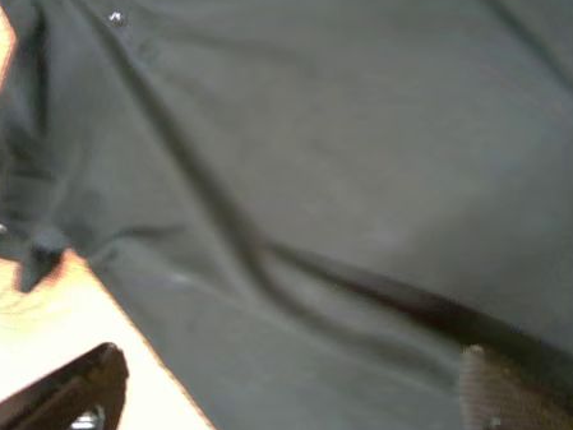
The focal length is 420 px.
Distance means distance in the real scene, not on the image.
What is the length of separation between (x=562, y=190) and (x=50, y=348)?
45.0 centimetres

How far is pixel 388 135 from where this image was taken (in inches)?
9.78

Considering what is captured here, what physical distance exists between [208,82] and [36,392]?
0.27m

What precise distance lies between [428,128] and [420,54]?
0.04m

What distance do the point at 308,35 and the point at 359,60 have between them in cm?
4.0

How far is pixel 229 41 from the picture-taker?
296 mm

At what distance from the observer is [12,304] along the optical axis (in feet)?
1.43

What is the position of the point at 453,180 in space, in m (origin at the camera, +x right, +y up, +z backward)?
(0.095, 0.020, -0.233)

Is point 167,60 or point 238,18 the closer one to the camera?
point 238,18

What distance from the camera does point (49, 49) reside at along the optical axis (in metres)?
0.39

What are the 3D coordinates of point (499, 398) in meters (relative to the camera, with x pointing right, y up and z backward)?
(0.043, -0.037, -0.082)

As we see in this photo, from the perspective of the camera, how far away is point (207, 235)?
314 millimetres

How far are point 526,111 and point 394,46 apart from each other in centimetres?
8.2

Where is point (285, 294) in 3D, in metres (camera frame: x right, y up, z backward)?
(-0.001, -0.054, -0.286)

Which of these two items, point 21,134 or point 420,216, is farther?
point 21,134

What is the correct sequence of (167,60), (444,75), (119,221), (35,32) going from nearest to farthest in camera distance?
(444,75), (167,60), (119,221), (35,32)

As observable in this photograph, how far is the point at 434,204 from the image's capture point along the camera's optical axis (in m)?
0.24

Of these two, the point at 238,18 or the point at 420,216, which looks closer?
the point at 420,216

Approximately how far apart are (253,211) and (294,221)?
3.3cm

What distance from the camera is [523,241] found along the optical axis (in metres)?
0.22

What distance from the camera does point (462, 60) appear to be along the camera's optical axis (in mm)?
227

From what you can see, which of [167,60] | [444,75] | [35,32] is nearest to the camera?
[444,75]

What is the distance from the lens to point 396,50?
243mm
